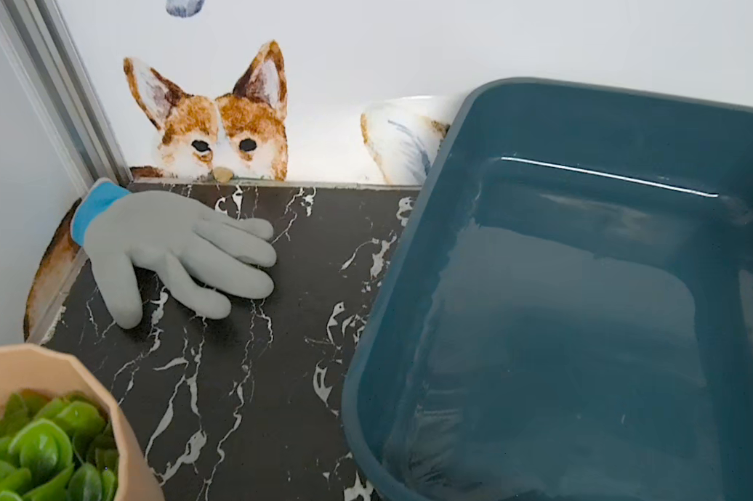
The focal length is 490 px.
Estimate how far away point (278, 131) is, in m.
0.463
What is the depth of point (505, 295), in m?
0.354
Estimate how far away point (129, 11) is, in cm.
39.4
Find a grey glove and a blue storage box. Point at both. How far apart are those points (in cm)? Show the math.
Grey glove: pixel (153, 230), depth ≈ 38.3 cm
Blue storage box: pixel (637, 381), depth ≈ 30.6 cm
Difference in the image plane ≈ 34.7 cm
Depth difference = 38.3 - 30.6 = 7.7 cm
Distance = √(difference in the image plane² + depth difference²) = √(34.7² + 7.7²) = 35.5 cm
